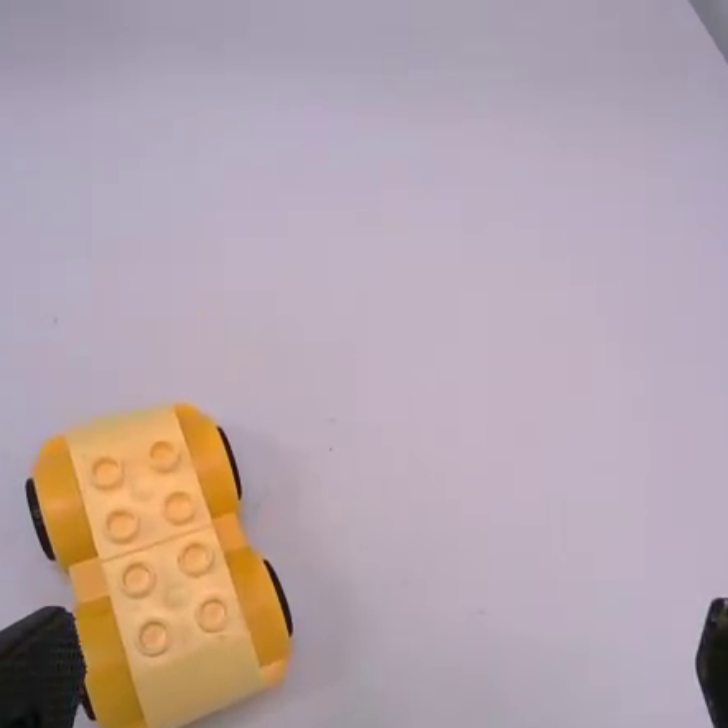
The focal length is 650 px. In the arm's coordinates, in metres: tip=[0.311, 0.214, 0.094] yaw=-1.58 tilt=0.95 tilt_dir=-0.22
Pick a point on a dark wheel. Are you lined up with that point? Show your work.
Dark wheel: at (28, 486)
Going straight down, the gripper lands at: (275, 688)
Offset right in the image ≈ -0.079 m
Offset up in the image ≈ 0.051 m
Image right, in the arm's axes = (cos(yaw), sin(yaw)) = (cos(-1.58), sin(-1.58)) = (-0.009, -1.000)
Image up, in the arm's axes = (-sin(yaw), cos(yaw)) = (1.000, -0.009)
Move = offset right × image right + offset up × image up = -0.079 × (-0.009, -1.000) + 0.051 × (1.000, -0.009) = (0.052, 0.079) m
New position = tip + move = (0.311, 0.214) + (0.052, 0.079) = (0.363, 0.293) m
Distance to move = √(0.052² + 0.079²) = 0.095 m
Lined up (within 0.02 m)? 0.095 ≥ 0.02, so no
